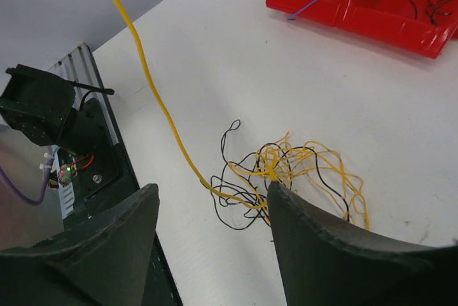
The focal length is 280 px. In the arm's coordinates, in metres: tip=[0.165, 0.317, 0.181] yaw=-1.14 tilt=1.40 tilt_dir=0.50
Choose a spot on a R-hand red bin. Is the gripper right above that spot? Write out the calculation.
R-hand red bin: pixel (395, 22)
Going straight down, the gripper lands at: (275, 245)
Offset right in the picture ≈ 0.165 m
Offset up in the picture ≈ 0.215 m
Picture right, in the arm's axes = (cos(yaw), sin(yaw)) = (cos(-1.14), sin(-1.14)) = (0.418, -0.909)
Picture up, in the arm's axes = (-sin(yaw), cos(yaw)) = (0.909, 0.418)
Move = offset right × picture right + offset up × picture up = 0.165 × (0.418, -0.909) + 0.215 × (0.909, 0.418) = (0.264, -0.060) m
New position = tip + move = (0.165, 0.317) + (0.264, -0.060) = (0.429, 0.257) m
Distance to move = √(0.264² + (-0.060)²) = 0.271 m
Lined up (within 0.02 m)? 0.271 ≥ 0.02, so no
